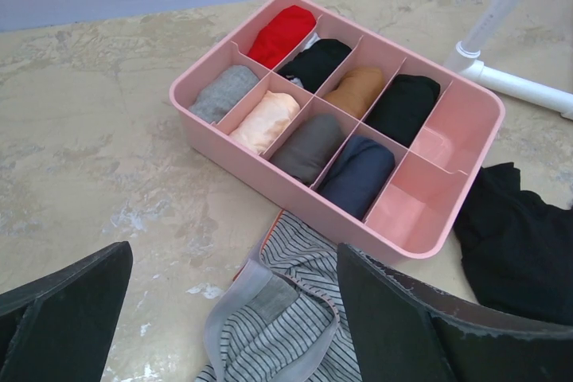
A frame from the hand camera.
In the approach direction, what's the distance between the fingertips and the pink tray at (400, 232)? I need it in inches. Close to 5.8 in.
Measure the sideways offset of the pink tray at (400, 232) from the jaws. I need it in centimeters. Looks like 18.1 cm right.
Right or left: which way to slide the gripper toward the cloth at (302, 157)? Right for the cloth at (302, 157).
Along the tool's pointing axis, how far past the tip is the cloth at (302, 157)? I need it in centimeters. Around 19.0 cm forward.
